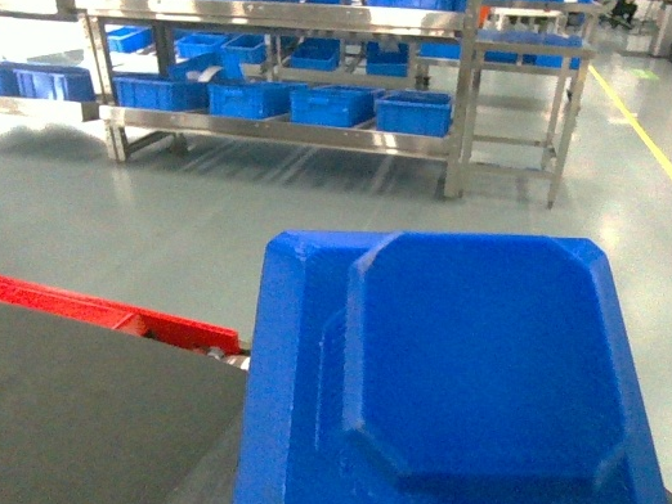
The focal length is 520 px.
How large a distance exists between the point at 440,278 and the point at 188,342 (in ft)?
1.578

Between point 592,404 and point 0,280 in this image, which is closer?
point 592,404

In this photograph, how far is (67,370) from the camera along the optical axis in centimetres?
41.3

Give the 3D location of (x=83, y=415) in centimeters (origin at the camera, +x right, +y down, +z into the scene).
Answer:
(-17.8, 11.7, 37.4)

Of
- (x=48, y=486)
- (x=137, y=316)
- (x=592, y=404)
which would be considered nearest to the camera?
(x=592, y=404)

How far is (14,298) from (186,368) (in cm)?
23.5

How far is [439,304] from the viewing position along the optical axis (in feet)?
0.202

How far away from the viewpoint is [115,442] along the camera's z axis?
35.8cm

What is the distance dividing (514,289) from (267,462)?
37 mm

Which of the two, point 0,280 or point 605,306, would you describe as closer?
point 605,306

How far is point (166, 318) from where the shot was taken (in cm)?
47.6

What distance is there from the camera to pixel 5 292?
0.540 m

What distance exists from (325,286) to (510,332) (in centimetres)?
2.4

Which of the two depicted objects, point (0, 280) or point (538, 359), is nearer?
point (538, 359)

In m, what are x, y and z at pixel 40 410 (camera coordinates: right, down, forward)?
(-0.211, 0.115, 0.381)

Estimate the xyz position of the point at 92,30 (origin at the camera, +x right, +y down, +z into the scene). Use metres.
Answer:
(-1.229, -1.124, 2.756)

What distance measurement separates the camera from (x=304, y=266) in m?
0.067

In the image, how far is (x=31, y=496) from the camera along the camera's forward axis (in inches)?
12.52

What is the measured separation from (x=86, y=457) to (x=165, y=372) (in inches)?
3.53

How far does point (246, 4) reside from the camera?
2432mm

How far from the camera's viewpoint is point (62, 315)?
1.680 ft

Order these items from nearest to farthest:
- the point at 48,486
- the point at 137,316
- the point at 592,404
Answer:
the point at 592,404, the point at 48,486, the point at 137,316
